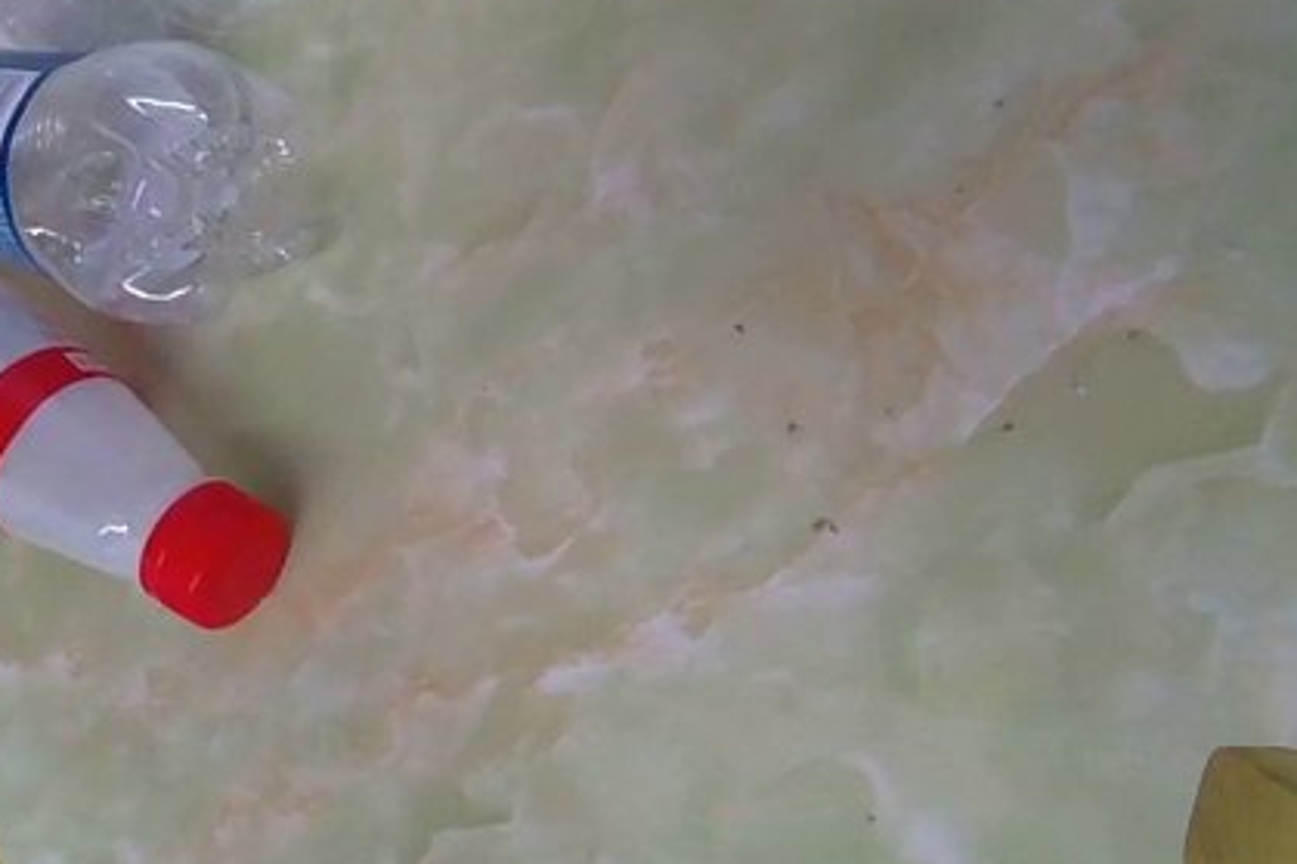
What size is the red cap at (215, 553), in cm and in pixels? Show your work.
True size ~ 2.8 cm
Endpoints: (177, 610), (251, 500)
Size in the image = sqrt((251 - 177)**2 + (610 - 500)**2) = 133 px
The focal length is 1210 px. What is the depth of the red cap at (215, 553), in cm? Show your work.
Depth = focal length * true size / size in the image = 1210 * 2.8 / 133 = 25.5 cm
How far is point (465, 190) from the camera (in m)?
0.274
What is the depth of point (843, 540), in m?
0.220
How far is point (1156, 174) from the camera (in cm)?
20.3
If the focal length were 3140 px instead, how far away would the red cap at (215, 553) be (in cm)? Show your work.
Depth = focal length * true size / size in the image = 3140 * 2.8 / 133 = 66.1 cm
